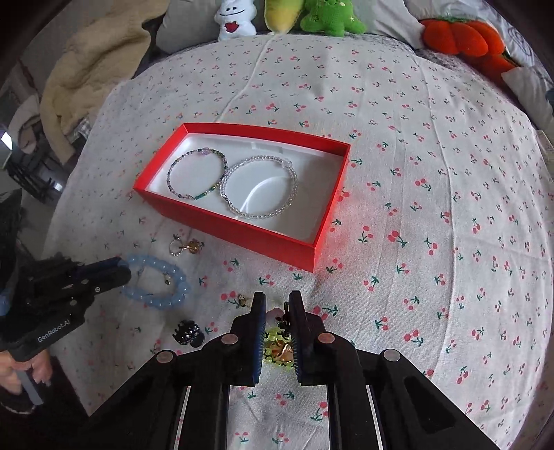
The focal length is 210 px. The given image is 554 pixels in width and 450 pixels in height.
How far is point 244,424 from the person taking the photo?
122 mm

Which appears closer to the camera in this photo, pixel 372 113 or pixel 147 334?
pixel 147 334

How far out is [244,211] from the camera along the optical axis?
0.16m

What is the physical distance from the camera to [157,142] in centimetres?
26.1

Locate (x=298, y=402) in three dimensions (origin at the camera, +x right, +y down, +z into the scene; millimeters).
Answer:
(15, 119, 128)

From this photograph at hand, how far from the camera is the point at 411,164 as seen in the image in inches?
7.26

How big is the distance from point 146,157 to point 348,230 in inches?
11.32

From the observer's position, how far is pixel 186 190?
17.6cm

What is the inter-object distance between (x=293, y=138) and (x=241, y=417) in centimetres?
23.1

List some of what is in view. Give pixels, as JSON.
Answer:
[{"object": "yellow-green trinket", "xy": [275, 346]}]

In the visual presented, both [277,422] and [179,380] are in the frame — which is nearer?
[179,380]

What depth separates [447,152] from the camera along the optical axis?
188mm

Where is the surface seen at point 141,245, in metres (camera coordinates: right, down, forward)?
(-0.151, 0.002, 0.201)

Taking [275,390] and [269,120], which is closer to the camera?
[275,390]

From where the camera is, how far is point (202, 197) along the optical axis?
0.559 feet

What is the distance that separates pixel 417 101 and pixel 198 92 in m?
0.36

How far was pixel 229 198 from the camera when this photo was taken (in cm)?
16.6

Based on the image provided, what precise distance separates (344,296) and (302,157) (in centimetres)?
11.6
